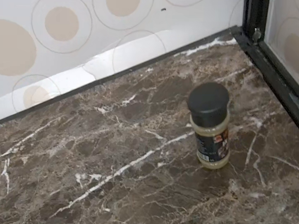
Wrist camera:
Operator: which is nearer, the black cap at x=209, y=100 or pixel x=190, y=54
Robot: black cap at x=209, y=100
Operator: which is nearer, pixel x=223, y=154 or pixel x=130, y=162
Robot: pixel x=223, y=154
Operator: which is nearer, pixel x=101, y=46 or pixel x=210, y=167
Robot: pixel x=210, y=167
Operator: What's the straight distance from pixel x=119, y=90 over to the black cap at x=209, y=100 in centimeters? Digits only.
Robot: 23.2
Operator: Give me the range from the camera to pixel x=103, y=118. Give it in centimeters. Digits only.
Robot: 46.7
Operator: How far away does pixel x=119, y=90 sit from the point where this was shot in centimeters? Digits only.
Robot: 50.1
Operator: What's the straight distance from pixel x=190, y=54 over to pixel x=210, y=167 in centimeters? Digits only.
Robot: 22.0
